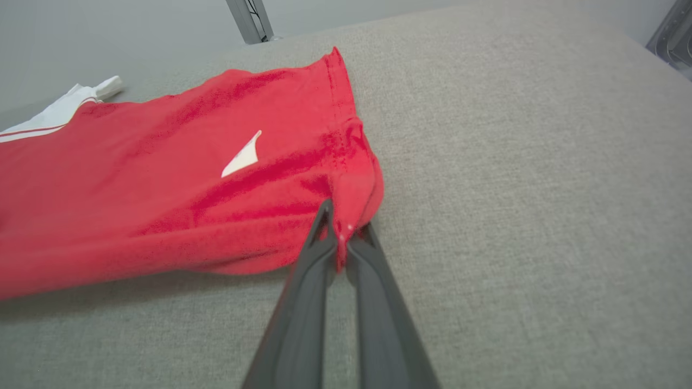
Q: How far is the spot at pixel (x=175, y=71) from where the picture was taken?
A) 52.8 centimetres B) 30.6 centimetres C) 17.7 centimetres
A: B
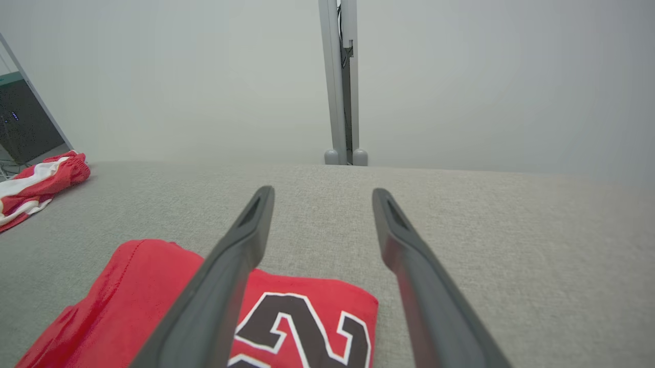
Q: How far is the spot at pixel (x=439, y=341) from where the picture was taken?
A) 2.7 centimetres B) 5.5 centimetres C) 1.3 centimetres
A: B
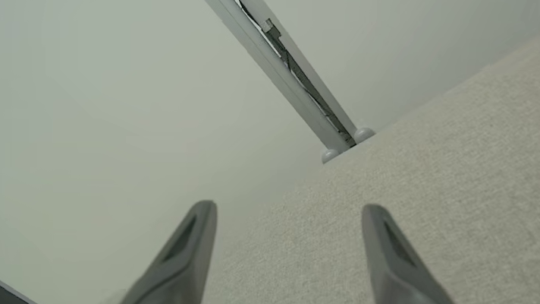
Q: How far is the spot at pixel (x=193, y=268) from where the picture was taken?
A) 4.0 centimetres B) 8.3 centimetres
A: B
